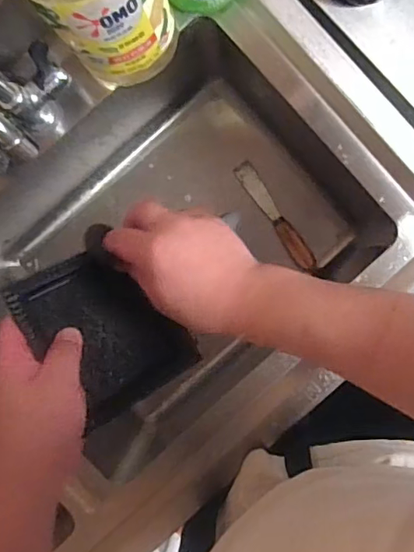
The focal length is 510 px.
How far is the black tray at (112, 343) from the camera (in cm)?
43.8
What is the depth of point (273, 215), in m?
0.723
